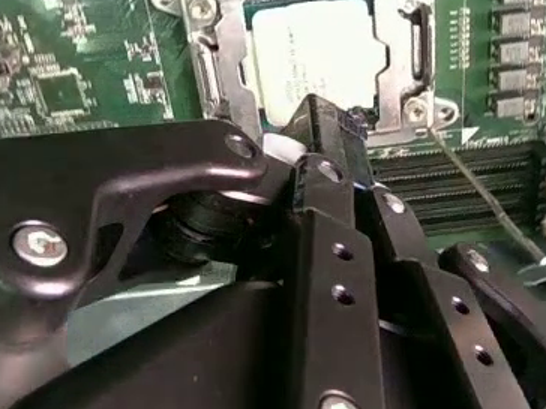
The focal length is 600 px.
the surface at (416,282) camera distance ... 99 mm.
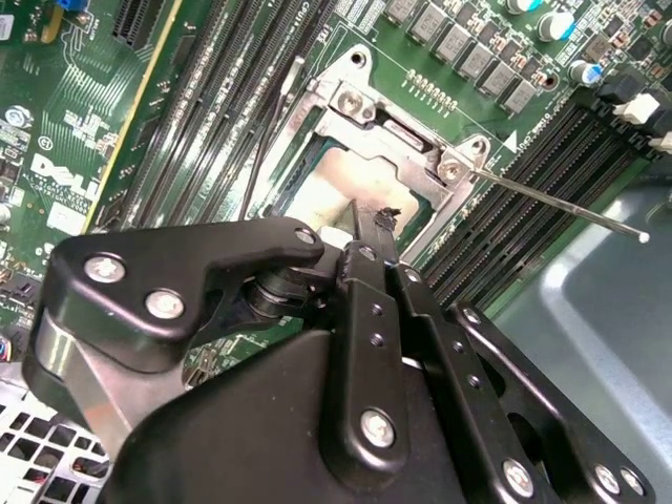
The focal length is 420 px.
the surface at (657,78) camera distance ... 148 mm.
